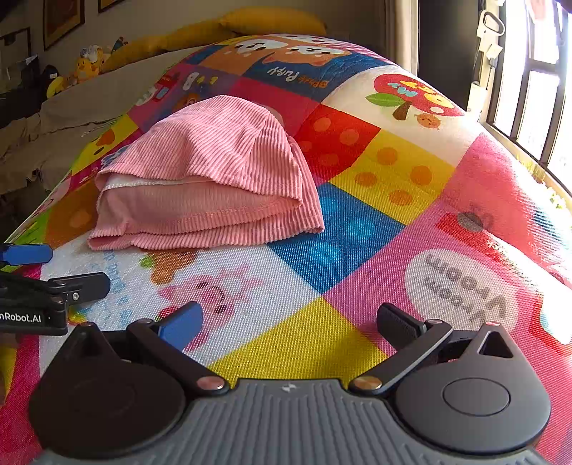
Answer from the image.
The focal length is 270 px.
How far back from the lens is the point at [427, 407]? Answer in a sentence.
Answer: The depth of the point at [427, 407] is 0.045 m.
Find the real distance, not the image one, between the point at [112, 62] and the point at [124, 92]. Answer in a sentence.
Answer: As the crow flies, the point at [112, 62] to the point at [124, 92] is 0.287 m.
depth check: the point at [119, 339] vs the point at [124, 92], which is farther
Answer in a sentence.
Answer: In terms of distance to the camera, between the point at [119, 339] and the point at [124, 92] the larger belongs to the point at [124, 92].
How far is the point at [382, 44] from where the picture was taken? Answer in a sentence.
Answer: The estimated depth of the point at [382, 44] from the camera is 0.619 m.
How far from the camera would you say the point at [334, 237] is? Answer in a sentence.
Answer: The point at [334, 237] has a depth from the camera of 0.207 m.
